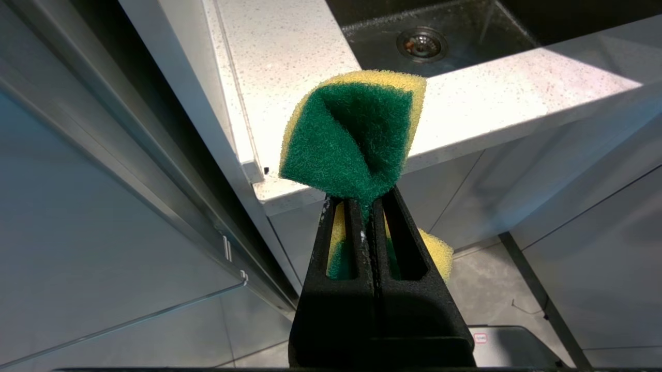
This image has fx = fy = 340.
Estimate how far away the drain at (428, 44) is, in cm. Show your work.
Real size: about 11.7 cm
Edges: (397, 44), (447, 44)
Size in pixels = 447 - 397 = 50 px
Depth = focal length * real size / size in pixels = 340 * 11.7 / 50 = 79.6 cm
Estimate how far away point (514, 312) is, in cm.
110.5
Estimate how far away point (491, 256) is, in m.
1.194
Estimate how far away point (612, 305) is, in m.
0.832
